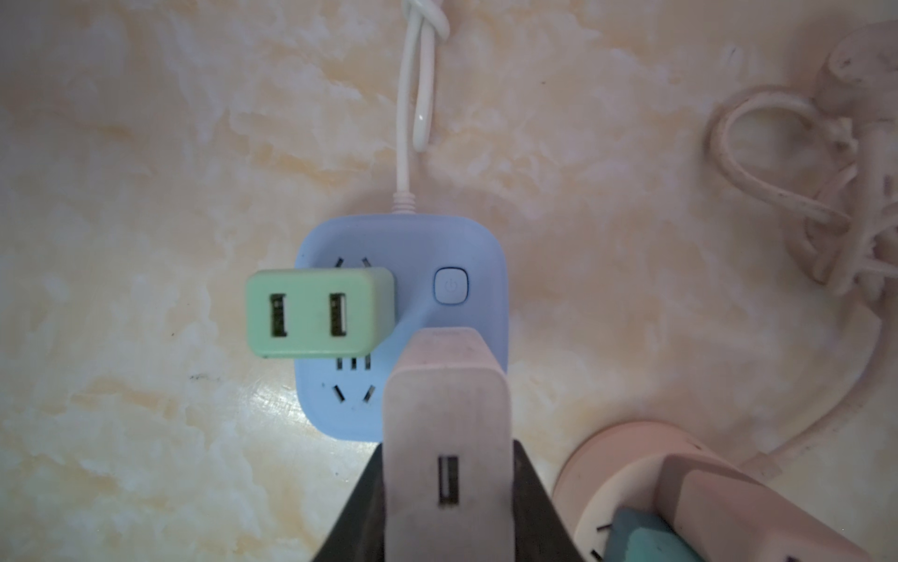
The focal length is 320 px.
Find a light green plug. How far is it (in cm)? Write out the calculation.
Pixel: (316, 313)
Opposite edges: (319, 269), (321, 357)
Span in pixels = sqrt((321 - 319)^2 + (357 - 269)^2) = 88 px
True span: about 2.5 cm
Distance from the camera = focal length * true span / span in pixels = 320 * 2.5 / 88 = 9.1 cm
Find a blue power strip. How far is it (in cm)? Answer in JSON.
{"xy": [444, 258], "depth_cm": 14.1}
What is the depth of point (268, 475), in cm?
17.5
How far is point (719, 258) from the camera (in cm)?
17.1
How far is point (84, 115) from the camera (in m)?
0.167
